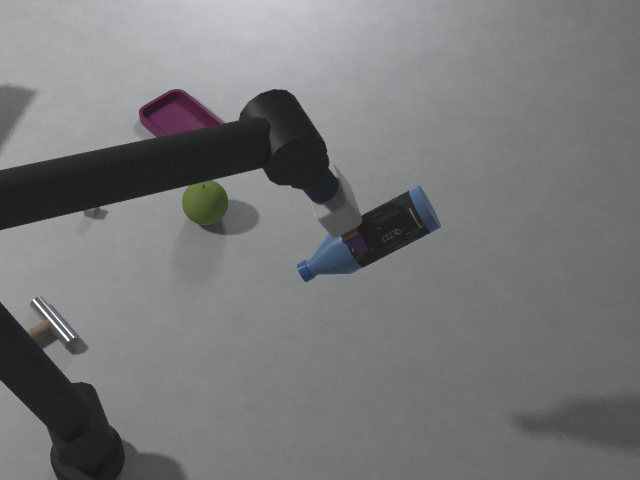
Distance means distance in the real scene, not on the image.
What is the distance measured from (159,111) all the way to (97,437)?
814 mm

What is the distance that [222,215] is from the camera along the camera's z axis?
186.4 centimetres

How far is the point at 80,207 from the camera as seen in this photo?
1149 mm

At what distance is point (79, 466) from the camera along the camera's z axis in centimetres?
153.4

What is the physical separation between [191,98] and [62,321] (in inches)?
22.58

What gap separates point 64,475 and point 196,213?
52.8 cm

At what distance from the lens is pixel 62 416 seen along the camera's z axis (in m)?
1.406

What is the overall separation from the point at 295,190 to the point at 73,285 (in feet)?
1.473

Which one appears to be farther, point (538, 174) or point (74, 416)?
point (538, 174)

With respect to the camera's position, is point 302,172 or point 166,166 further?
point 302,172

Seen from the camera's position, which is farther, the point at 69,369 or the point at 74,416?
the point at 69,369

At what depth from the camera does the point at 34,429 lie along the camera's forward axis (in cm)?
162.1

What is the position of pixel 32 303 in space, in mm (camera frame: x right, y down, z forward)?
(-488, 108, 1743)

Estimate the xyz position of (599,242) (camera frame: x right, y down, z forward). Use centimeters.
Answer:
(51.4, 0.5, 188.7)

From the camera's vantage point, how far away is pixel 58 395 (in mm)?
1375

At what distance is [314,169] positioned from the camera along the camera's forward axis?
4.261 ft

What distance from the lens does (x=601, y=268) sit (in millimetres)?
1849

